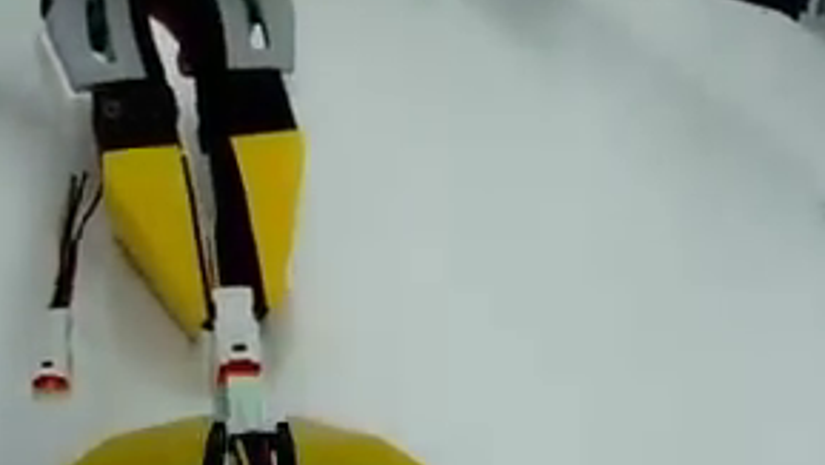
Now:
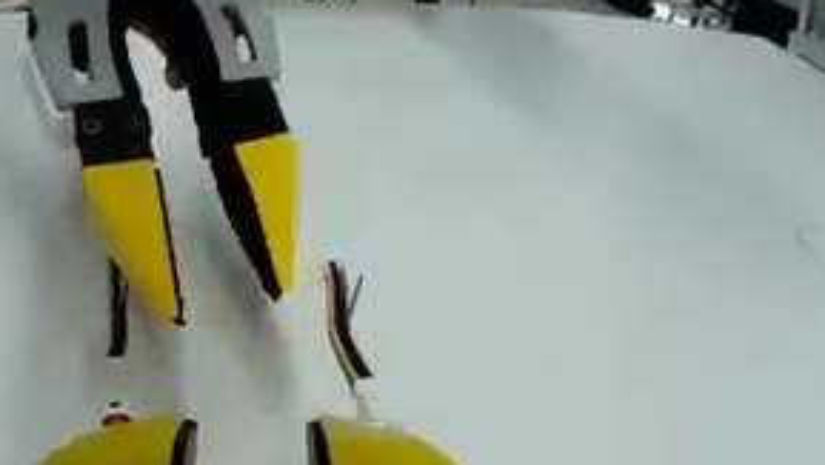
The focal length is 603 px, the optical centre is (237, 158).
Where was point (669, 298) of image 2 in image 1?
[695, 265]
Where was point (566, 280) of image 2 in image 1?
[583, 240]
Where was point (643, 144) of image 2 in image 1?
[662, 102]
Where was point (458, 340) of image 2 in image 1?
[460, 302]
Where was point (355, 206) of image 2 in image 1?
[348, 149]
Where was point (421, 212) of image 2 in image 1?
[421, 158]
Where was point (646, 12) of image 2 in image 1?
out of view
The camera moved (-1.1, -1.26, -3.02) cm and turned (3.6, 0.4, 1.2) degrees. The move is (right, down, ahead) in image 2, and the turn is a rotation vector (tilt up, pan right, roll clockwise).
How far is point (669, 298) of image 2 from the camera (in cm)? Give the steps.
Same point in image 1: (695, 265)
Lens distortion: too large to triangulate
Depth by eye ≈ 22.7 cm
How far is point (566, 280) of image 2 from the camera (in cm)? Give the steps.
Same point in image 1: (583, 240)
Lens distortion: too large to triangulate
Depth by eye ≈ 24.1 cm
